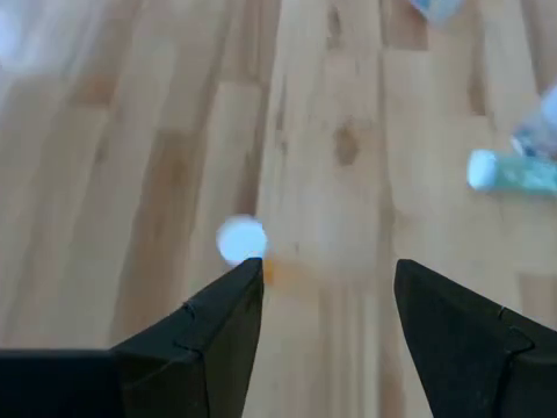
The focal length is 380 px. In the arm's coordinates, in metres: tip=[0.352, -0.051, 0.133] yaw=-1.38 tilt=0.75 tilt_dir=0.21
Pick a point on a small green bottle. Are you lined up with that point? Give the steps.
Small green bottle: at (499, 173)
Where the gripper would land if it went straight down: (322, 330)
Error right in the picture ≈ 0.124 m
Error up in the picture ≈ 0.101 m
Picture right, in the arm's axes = (cos(yaw), sin(yaw)) = (cos(-1.38), sin(-1.38)) = (0.190, -0.982)
Picture up, in the arm's axes = (-sin(yaw), cos(yaw)) = (0.982, 0.190)
Move = error right × picture right + error up × picture up = 0.124 × (0.190, -0.982) + 0.101 × (0.982, 0.190) = (0.123, -0.103) m
Target = tip + move = (0.352, -0.051) + (0.123, -0.103) = (0.475, -0.154) m
Length of the move = √(0.123² + (-0.103)²) = 0.160 m
Lined up (within 0.02 m)? 0.160 ≥ 0.02, so no
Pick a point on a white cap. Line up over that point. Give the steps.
White cap: at (241, 236)
Where the gripper would land if it went straight down: (322, 330)
Error right in the picture ≈ -0.044 m
Error up in the picture ≈ 0.042 m
Picture right, in the arm's axes = (cos(yaw), sin(yaw)) = (cos(-1.38), sin(-1.38)) = (0.190, -0.982)
Picture up, in the arm's axes = (-sin(yaw), cos(yaw)) = (0.982, 0.190)
Move = error right × picture right + error up × picture up = -0.044 × (0.190, -0.982) + 0.042 × (0.982, 0.190) = (0.033, 0.051) m
Target = tip + move = (0.352, -0.051) + (0.033, 0.051) = (0.385, 0.000) m
Length of the move = √(0.033² + 0.051²) = 0.061 m
Lined up to begin with (within 0.02 m)? 0.061 ≥ 0.02, so no
